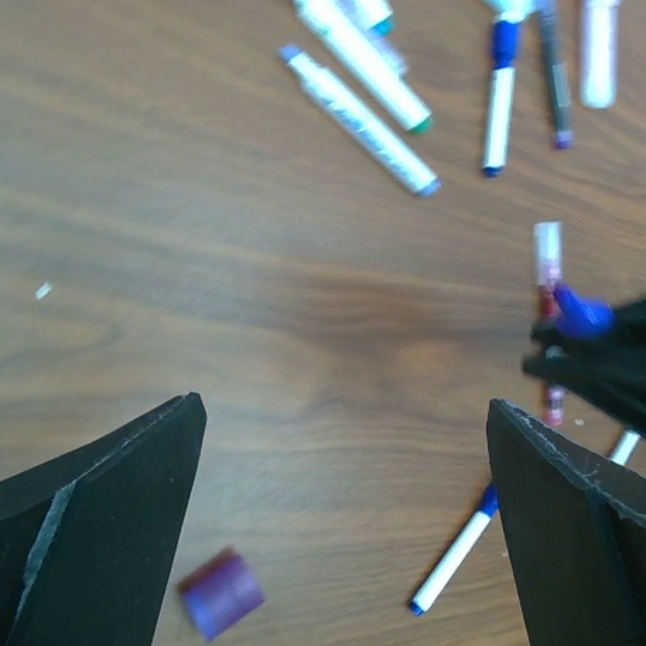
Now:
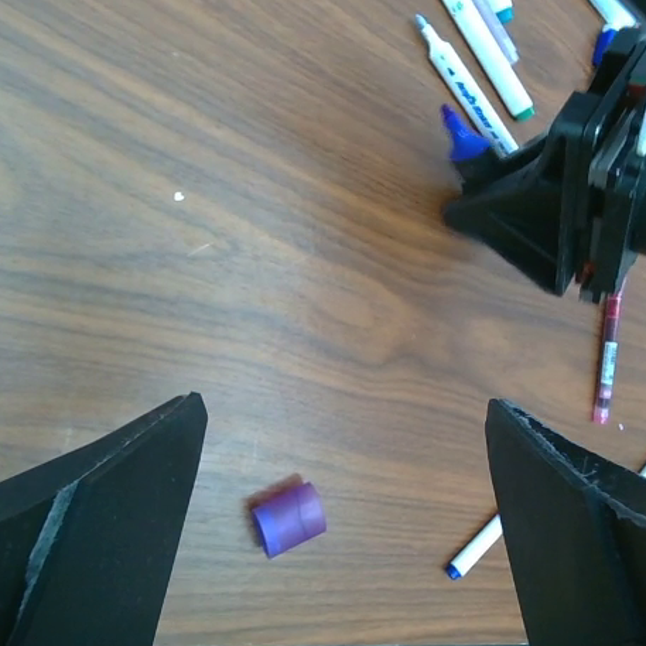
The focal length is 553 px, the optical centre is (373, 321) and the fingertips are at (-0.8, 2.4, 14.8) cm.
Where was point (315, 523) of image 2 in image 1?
[252, 595]
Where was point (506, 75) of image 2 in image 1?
[394, 90]
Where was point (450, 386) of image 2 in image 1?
[384, 422]
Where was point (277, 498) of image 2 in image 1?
[209, 577]
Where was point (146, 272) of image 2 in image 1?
[17, 378]
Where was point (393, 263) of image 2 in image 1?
[301, 311]
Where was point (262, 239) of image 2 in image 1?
[147, 316]
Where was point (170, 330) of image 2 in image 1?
[57, 432]
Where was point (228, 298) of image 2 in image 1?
[116, 386]
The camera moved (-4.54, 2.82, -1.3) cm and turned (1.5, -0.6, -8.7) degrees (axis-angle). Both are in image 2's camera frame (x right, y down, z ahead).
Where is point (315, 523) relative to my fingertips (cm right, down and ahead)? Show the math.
In image 1: (252, 595)
Lens distortion: small
Without the rotation = (252, 595) rotated by (-1.5, 0.6, 8.7) degrees = (215, 591)
Parallax in x = 215 - 315 = -100 px
Pixels from centre = 215 - 373 = -158 px
Depth = (focal length * move right - pixels from centre * move ahead) / parallax = (553 * (-4.54) - (-158) * (-1.3)) / (-100) = (-2510.62 - 205.4) / (-100) = -2716.02 / (-100) = 27.2 cm
Right of the camera = (x - centre x) * depth / focal length = (315 - 373) * 27.2 / 553 = -2.9 cm
Down from the camera = (y - centre y) * depth / focal length = (523 - 321) * 27.2 / 553 = 9.9 cm
From the fingertips = (right, down, depth) - fingertips = (-2.9, 9.9, 27.2) - (-0.8, 2.4, 14.8) = (-2.1, 7.5, 12.4) cm
Between the fingers? no
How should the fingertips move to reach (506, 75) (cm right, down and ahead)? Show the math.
In image 1: (394, 90)
Lens distortion: small
Without the rotation = (394, 90) rotated by (-1.5, 0.6, 8.7) degrees = (433, 113)
Parallax in x = 433 - 506 = -73 px
Pixels from centre = 433 - 373 = 60 px
Depth = (focal length * move right - pixels from centre * move ahead) / parallax = (553 * (-4.54) - 60 * (-1.3)) / (-73) = (-2510.62 - (-78)) / (-73) = -2432.62 / (-73) = 33.3 cm
Right of the camera = (x - centre x) * depth / focal length = (506 - 373) * 33.3 / 553 = 8.0 cm
Down from the camera = (y - centre y) * depth / focal length = (75 - 321) * 33.3 / 553 = -14.8 cm
From the fingertips = (right, down, depth) - fingertips = (8.0, -14.8, 33.3) - (-0.8, 2.4, 14.8) = (8.8, -17.2, 18.5) cm
Between the fingers? no
